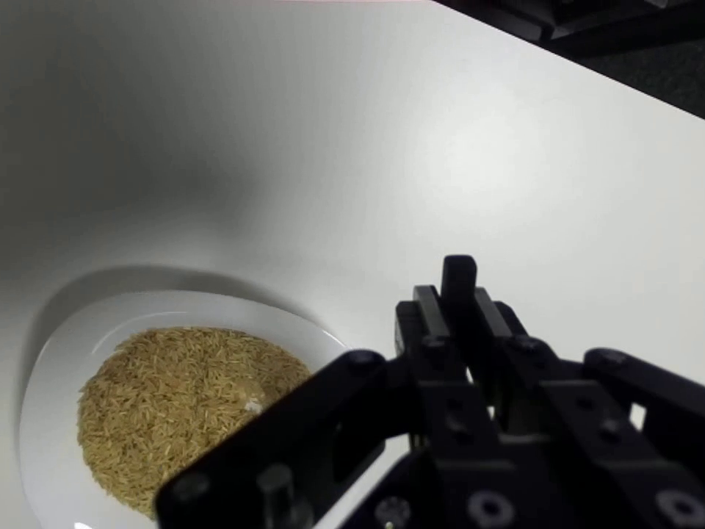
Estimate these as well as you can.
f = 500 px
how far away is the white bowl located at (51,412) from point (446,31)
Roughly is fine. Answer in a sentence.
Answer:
The real-world distance between point (446,31) and the white bowl located at (51,412) is approximately 34 cm.
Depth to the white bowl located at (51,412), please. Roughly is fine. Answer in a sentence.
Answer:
The scene depth at the white bowl located at (51,412) is 31 cm.
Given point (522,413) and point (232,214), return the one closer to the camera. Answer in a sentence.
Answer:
In the comparison between point (522,413) and point (232,214), the closer to the camera is point (522,413).
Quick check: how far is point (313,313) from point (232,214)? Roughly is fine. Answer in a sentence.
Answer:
Going straight from point (313,313) to point (232,214) covers 9 cm.
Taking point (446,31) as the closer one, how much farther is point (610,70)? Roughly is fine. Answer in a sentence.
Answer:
Point (610,70) is farther from the camera than point (446,31) by 81 cm.
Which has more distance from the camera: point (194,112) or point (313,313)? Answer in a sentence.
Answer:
Of point (313,313) and point (194,112), the more remote from the camera is point (313,313).
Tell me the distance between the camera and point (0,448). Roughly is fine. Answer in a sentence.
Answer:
The range from the camera to point (0,448) is 34 cm.
